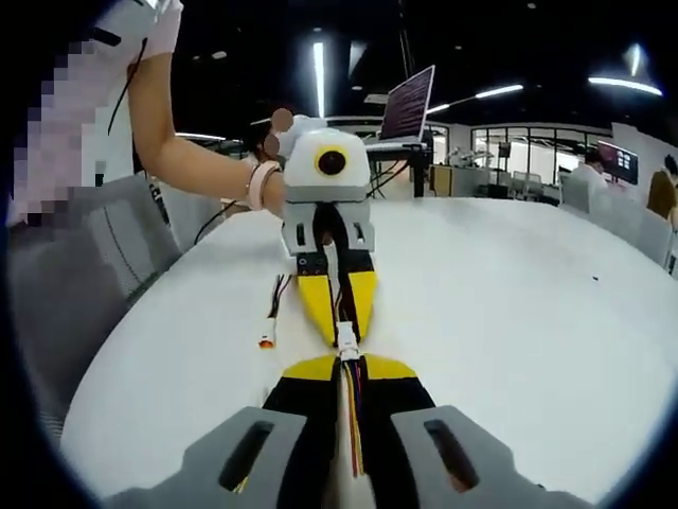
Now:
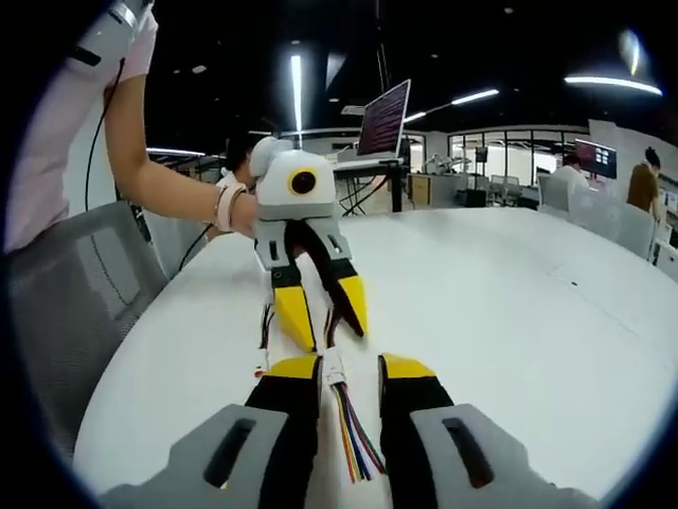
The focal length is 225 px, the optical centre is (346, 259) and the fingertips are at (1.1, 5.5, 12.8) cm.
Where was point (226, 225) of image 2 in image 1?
[257, 203]
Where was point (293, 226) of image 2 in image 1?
[322, 210]
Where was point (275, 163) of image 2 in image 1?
[302, 141]
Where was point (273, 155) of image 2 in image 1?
[300, 133]
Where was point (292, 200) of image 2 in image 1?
[320, 182]
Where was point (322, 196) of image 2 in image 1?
[353, 179]
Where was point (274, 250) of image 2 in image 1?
[302, 235]
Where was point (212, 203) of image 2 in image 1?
[243, 180]
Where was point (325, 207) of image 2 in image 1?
[356, 191]
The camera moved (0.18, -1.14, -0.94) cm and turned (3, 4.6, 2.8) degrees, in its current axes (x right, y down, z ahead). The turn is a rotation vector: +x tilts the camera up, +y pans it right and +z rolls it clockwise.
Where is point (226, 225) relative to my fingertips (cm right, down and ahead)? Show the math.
Match in image 1: (257, 203)
Lens distortion: too large to triangulate
Depth ≈ 25.3 cm
Right of the camera ≈ -15.2 cm
Down from the camera ≈ -4.3 cm
From the fingertips = (right, down, depth) - fingertips = (-15.2, -4.3, 25.3) - (1.1, 5.5, 12.8) = (-16.3, -9.8, 12.5) cm
Would closing now pinch that exact spot? no
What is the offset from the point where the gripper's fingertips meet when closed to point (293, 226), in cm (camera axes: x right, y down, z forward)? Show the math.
Match in image 1: (322, 210)
Lens distortion: too large to triangulate
Depth ≈ 22.4 cm
Right of the camera = (x - centre x) * depth / focal length = (293 - 346) * 22.4 / 225 = -5.3 cm
Down from the camera = (y - centre y) * depth / focal length = (226 - 259) * 22.4 / 225 = -3.3 cm
From the fingertips = (right, down, depth) - fingertips = (-5.3, -3.3, 22.4) - (1.1, 5.5, 12.8) = (-6.4, -8.8, 9.6) cm
Would closing now pinch that exact spot? no
